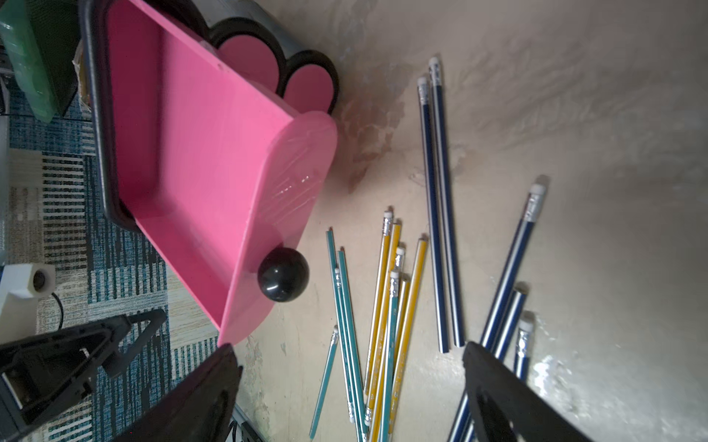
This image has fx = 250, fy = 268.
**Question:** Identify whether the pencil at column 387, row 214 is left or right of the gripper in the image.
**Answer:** right

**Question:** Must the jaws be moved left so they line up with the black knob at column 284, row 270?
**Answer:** yes

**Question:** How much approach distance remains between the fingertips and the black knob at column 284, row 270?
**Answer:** 2 inches

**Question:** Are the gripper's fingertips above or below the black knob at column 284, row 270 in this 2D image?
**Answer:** below

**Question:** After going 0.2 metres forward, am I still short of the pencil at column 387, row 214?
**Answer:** no

